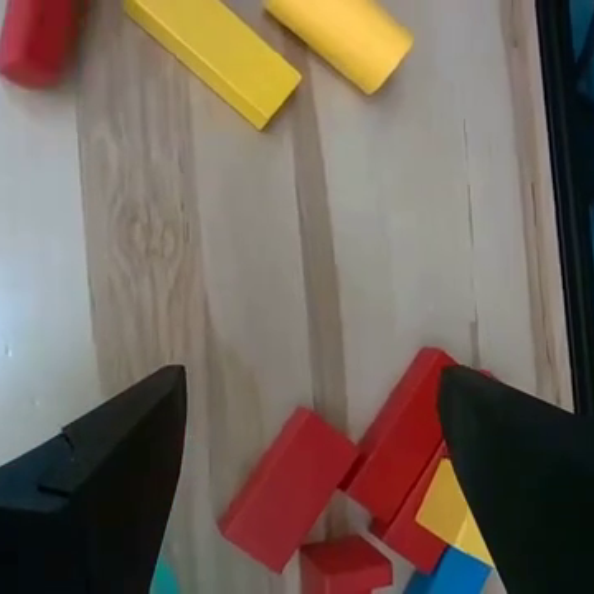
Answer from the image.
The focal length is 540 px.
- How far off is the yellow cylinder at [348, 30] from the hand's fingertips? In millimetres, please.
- 169 mm.
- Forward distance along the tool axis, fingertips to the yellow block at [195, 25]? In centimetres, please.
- 13.7 cm.
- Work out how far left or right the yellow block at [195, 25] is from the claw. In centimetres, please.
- Left by 3.6 cm.
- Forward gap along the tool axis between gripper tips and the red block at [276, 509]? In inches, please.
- 2.9 in.
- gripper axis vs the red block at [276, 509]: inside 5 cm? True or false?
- False.
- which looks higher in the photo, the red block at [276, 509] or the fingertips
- The fingertips.
